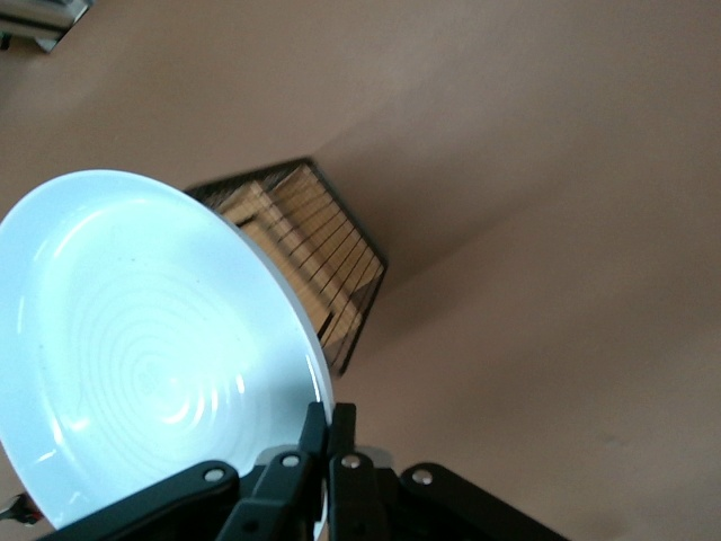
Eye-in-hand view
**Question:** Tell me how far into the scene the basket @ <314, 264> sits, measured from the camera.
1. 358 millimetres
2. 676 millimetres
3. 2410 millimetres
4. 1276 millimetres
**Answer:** 1. 358 millimetres

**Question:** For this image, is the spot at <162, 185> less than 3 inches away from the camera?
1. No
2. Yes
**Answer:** 1. No

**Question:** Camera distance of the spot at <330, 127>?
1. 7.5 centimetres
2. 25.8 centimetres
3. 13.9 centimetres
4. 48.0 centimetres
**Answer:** 4. 48.0 centimetres

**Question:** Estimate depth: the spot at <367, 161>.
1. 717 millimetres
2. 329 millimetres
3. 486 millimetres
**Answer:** 3. 486 millimetres

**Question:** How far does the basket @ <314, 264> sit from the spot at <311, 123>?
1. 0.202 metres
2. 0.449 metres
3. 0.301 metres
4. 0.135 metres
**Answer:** 1. 0.202 metres

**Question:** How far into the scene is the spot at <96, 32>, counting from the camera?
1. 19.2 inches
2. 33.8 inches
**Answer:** 1. 19.2 inches

